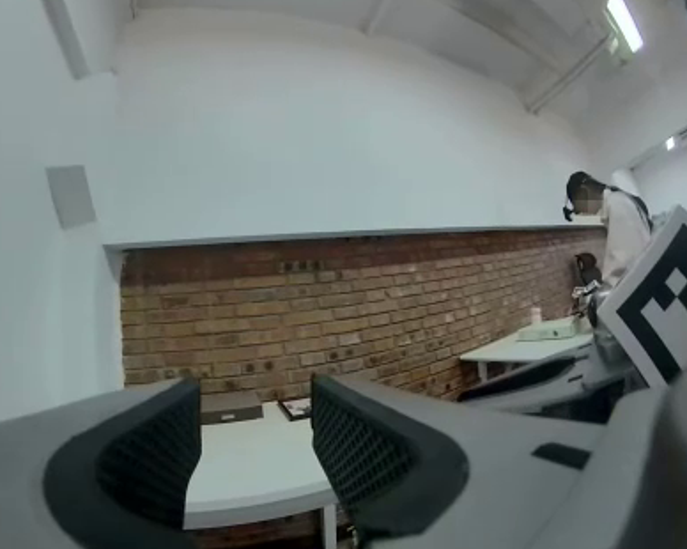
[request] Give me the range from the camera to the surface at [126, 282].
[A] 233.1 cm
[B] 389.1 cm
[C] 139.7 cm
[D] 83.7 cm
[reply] D
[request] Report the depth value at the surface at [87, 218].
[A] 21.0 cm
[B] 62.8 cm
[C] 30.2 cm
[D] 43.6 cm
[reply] B
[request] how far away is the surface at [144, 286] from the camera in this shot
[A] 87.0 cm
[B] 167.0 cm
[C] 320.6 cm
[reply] A
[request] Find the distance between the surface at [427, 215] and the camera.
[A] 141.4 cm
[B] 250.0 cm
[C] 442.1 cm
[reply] A
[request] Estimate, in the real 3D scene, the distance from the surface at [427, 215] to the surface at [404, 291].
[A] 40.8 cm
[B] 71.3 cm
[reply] A
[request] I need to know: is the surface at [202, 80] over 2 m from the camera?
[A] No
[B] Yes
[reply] A
